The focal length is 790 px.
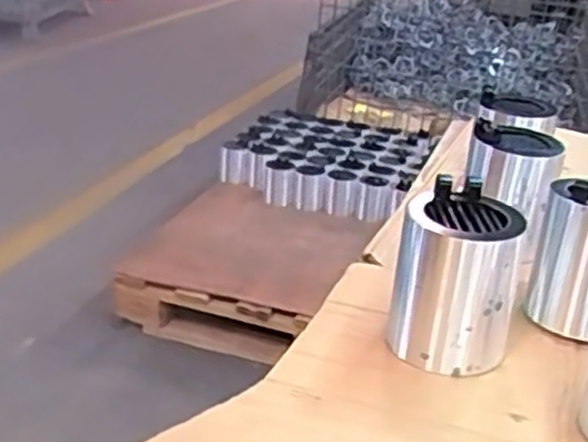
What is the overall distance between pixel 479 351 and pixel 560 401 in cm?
6.6

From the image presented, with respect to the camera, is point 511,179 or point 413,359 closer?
point 413,359

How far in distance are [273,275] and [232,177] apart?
734mm

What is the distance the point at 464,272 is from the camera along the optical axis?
0.54 meters

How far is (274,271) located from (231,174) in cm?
69.4

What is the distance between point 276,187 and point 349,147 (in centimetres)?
31.5

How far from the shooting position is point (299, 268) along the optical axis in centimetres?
195.1

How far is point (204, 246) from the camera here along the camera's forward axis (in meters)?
2.15

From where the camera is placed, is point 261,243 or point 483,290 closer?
point 483,290

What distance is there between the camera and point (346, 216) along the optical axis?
234.1cm

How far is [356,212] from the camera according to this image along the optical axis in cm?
233.3

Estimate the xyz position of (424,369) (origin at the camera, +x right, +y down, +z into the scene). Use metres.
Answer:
(0.096, 0.109, 0.573)

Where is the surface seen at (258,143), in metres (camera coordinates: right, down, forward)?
(-0.113, -0.254, 2.610)

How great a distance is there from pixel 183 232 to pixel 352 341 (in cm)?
163.1

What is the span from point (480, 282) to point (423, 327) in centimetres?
5.7

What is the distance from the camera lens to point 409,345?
57.3 cm

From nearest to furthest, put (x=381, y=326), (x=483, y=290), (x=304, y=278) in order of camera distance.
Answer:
(x=483, y=290) → (x=381, y=326) → (x=304, y=278)

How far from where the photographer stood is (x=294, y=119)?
2775mm

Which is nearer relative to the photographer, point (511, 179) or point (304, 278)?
point (511, 179)

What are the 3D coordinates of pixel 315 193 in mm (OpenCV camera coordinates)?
(67, -83, 2391)

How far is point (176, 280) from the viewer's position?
1.92m

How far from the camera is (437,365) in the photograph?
56.9 cm

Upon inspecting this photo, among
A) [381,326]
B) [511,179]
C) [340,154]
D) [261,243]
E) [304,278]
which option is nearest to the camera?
[381,326]
